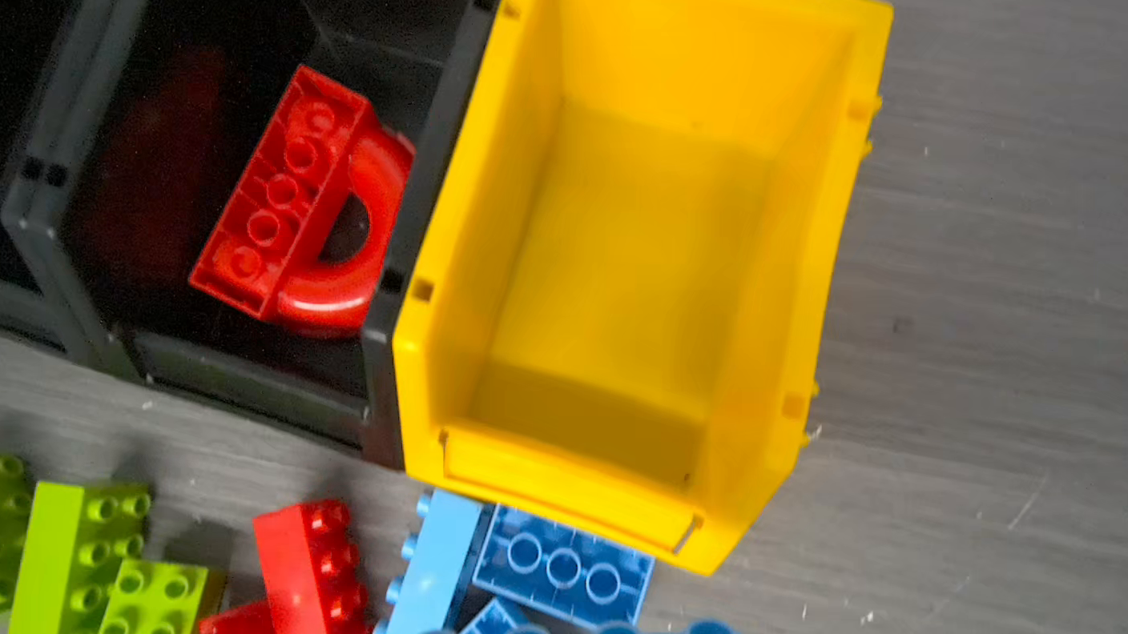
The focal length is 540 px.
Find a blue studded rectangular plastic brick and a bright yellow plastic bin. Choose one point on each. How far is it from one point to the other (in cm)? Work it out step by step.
Blue studded rectangular plastic brick: pixel (425, 595), depth ≈ 19.9 cm
Bright yellow plastic bin: pixel (612, 326), depth ≈ 23.3 cm
Difference across the image ≈ 12.0 cm
Depth difference = 23.3 − 19.9 = 3.4 cm
Distance = √(difference across the image² + depth difference²) = √(12.0² + 3.4²) = 12.5 cm
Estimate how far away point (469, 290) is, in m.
0.182
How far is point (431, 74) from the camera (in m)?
0.246
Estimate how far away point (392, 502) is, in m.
0.232
